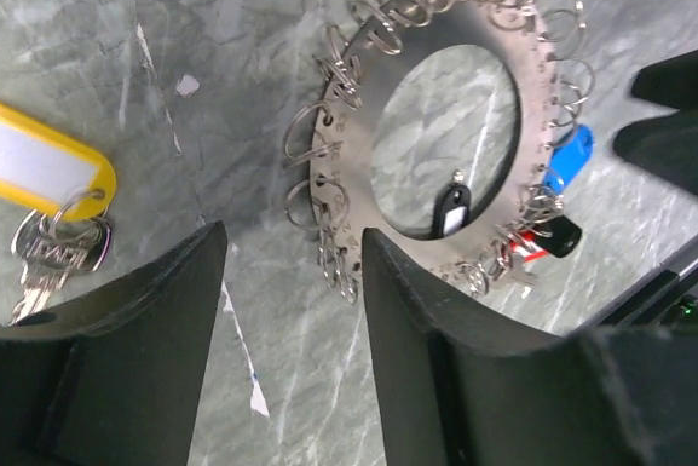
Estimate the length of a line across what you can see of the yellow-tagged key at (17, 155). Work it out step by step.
Physical size ≈ 2.3 cm
Opposite edges: (1, 197), (32, 117)
Size in the image = sqrt((32 - 1)^2 + (197 - 117)^2) = 86 px
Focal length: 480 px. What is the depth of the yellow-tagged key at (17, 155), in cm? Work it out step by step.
Distance = focal length * physical size / size in the image = 480 * 2.3 / 86 = 12.8 cm
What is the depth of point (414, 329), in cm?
7.2
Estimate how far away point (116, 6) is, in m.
0.126
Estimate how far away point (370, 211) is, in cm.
19.9
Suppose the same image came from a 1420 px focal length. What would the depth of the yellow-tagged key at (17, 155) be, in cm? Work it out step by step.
Distance = focal length * physical size / size in the image = 1420 * 2.3 / 86 = 38.0 cm
